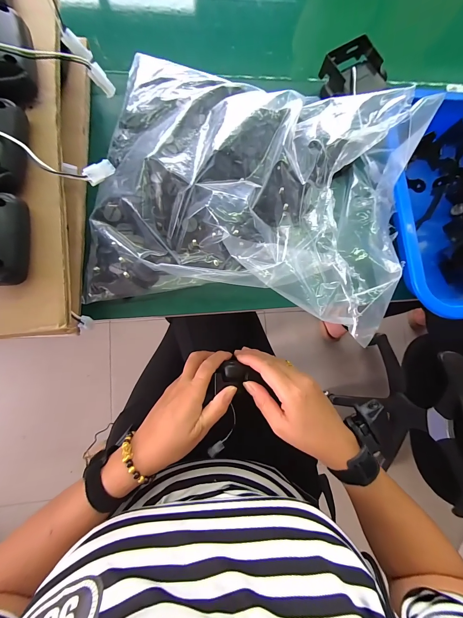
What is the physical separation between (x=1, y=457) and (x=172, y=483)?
4.374 ft

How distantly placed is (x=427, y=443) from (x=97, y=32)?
0.899 metres

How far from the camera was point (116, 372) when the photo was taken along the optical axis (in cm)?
101.5

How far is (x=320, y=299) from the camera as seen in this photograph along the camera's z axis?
0.261 metres

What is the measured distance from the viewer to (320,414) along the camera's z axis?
0.923 ft

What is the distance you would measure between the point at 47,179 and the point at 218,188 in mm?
147

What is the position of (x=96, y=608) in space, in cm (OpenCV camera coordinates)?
(-8.8, 19.5, 17.2)

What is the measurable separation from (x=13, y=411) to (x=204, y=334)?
135.2cm

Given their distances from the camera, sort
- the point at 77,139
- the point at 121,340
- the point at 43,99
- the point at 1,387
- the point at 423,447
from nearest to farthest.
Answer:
the point at 43,99
the point at 77,139
the point at 423,447
the point at 121,340
the point at 1,387

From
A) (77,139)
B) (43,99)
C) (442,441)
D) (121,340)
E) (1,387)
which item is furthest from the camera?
(1,387)

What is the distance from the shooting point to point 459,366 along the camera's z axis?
0.506m

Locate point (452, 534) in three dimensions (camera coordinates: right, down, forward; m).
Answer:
(0.757, 0.771, 0.905)

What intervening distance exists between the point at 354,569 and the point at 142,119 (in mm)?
443

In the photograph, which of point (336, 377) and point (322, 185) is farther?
point (336, 377)

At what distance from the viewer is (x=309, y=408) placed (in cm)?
27.9

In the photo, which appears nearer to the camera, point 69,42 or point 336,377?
point 69,42

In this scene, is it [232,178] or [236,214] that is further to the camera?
[232,178]

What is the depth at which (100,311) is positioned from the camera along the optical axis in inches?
10.92

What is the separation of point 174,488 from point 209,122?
1.401ft

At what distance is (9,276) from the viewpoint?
0.203 meters

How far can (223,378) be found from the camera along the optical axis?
0.321 m

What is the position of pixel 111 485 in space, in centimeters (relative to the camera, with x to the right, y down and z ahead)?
(-12.9, 19.0, 28.4)

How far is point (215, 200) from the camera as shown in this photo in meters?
0.246
